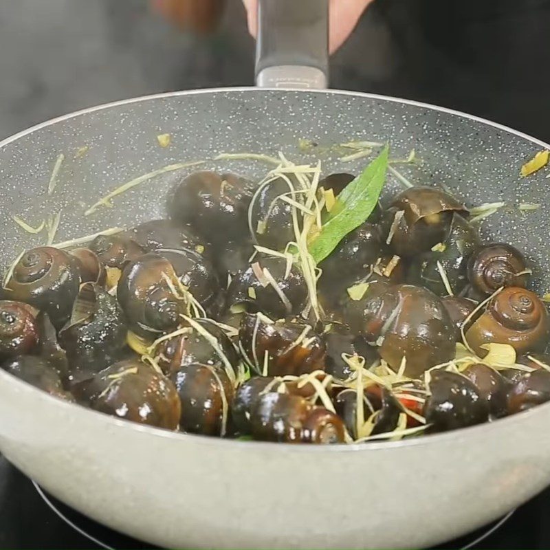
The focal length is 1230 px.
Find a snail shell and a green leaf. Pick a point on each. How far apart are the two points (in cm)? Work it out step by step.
Snail shell: pixel (47, 282), depth ≈ 51.5 cm
Green leaf: pixel (352, 207), depth ≈ 55.6 cm
Offset in the image plane ≈ 13.4 cm
Depth offset = 55.6 − 51.5 = 4.1 cm
Straight-line distance = √(offset in the image plane² + depth offset²) = √(13.4² + 4.1²) = 14.0 cm
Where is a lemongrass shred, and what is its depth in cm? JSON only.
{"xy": [137, 182], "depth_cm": 62.4}
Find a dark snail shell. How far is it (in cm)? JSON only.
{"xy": [403, 326], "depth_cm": 49.6}
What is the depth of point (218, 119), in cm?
62.9
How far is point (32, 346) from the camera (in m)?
0.49
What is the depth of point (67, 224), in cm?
60.5
